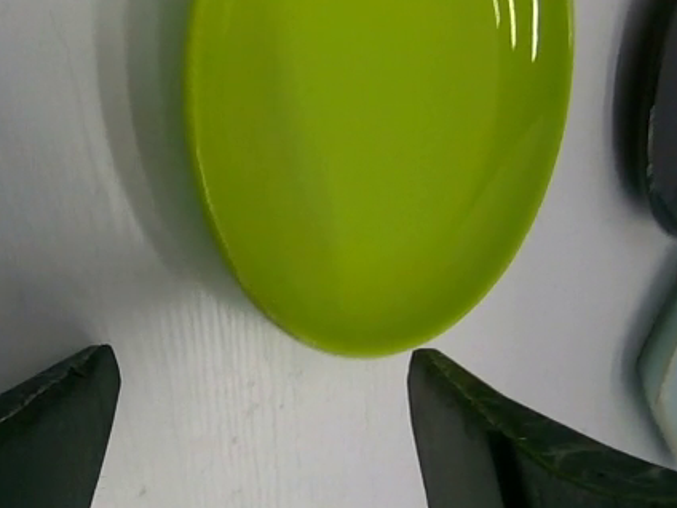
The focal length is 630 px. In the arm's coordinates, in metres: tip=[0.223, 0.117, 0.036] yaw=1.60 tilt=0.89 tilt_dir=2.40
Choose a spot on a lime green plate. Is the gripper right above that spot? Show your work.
Lime green plate: at (379, 64)
Where the gripper would land: (199, 332)
Gap right in the picture ≈ 0.058 m
Gap up in the picture ≈ 0.068 m
Picture right, in the arm's axes = (cos(yaw), sin(yaw)) = (cos(1.60), sin(1.60)) = (-0.029, 1.000)
Picture up, in the arm's axes = (-sin(yaw), cos(yaw)) = (-1.000, -0.029)
Move = gap right × picture right + gap up × picture up = 0.058 × (-0.029, 1.000) + 0.068 × (-1.000, -0.029) = (-0.070, 0.056) m
Goal = tip + move = (0.223, 0.117) + (-0.070, 0.056) = (0.153, 0.173) m
Distance to move = √((-0.070)² + 0.056²) = 0.090 m
Lined up (within 0.02 m)? 0.090 ≥ 0.02, so no
